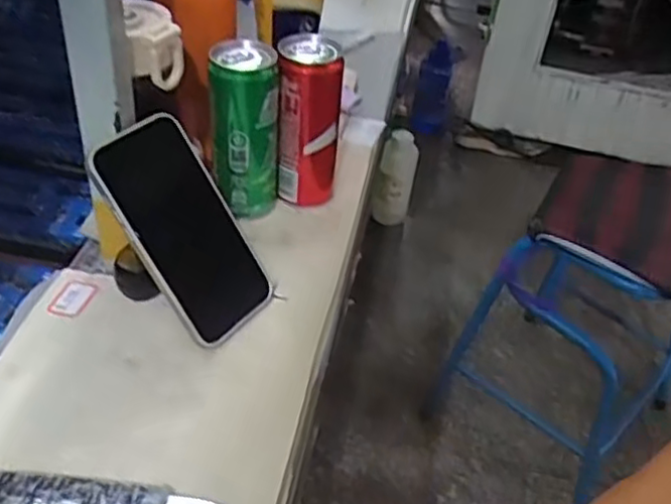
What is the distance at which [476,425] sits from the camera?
4.371 feet

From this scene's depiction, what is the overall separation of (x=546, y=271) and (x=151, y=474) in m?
1.164

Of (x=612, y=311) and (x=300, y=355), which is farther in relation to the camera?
(x=612, y=311)

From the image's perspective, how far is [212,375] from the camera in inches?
19.42

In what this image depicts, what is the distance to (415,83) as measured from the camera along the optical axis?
2.058 metres

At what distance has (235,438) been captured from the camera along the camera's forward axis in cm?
45.7

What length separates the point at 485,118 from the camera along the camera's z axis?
204.6cm

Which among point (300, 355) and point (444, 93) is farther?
point (444, 93)

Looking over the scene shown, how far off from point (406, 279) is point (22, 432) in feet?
4.385

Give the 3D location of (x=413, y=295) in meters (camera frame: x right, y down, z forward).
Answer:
(0.190, 0.107, 1.712)

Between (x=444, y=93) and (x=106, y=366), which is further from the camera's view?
(x=444, y=93)

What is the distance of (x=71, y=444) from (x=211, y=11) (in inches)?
14.17

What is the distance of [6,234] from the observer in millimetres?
692

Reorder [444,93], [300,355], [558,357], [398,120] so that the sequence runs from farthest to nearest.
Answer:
[444,93] → [398,120] → [558,357] → [300,355]

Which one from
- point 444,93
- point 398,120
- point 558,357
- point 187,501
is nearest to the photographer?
point 187,501

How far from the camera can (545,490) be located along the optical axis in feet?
4.126

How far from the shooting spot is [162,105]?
52.3 cm

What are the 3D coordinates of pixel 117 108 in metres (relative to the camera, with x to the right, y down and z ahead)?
(-0.149, -0.098, 0.480)

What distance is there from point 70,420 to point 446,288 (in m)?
1.338

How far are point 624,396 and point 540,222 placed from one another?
579 millimetres

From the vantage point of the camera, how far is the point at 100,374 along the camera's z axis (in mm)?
489

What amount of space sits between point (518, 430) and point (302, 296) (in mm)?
917

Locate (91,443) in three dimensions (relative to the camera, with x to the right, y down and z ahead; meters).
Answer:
(-0.155, 0.121, 0.446)
